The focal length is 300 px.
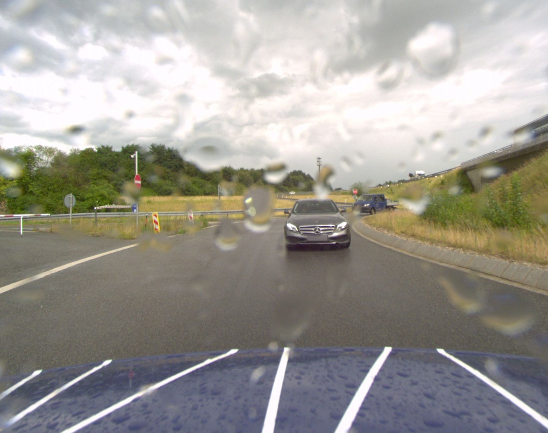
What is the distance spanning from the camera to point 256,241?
11294mm

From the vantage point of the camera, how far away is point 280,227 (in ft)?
55.9

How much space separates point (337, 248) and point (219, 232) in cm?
761

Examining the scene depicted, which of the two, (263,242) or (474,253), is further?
(263,242)

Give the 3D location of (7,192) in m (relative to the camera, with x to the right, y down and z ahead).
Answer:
(-26.22, -2.49, 30.86)

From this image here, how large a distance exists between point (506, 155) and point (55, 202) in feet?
170

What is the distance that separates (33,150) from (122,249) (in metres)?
34.3

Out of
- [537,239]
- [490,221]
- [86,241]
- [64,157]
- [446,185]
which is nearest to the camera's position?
[537,239]

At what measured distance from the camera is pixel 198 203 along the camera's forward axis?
5659 centimetres

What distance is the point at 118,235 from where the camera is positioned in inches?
532

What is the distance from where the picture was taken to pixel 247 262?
25.3ft

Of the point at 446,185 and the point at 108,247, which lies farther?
the point at 446,185

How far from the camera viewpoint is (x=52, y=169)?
3474 centimetres

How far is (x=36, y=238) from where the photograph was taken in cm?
1412

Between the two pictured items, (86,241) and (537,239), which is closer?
(537,239)

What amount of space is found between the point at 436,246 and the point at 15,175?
115 feet

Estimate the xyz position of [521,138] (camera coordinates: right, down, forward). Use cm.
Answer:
(3166, -990, 3594)

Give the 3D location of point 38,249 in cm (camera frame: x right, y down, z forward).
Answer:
(-794, 108, 1067)

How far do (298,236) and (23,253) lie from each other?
8.53m

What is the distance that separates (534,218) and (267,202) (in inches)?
2361

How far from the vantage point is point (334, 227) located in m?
8.17

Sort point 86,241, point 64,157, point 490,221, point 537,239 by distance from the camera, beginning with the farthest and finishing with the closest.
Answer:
point 64,157 → point 86,241 → point 490,221 → point 537,239

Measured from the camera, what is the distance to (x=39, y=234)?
15685 millimetres
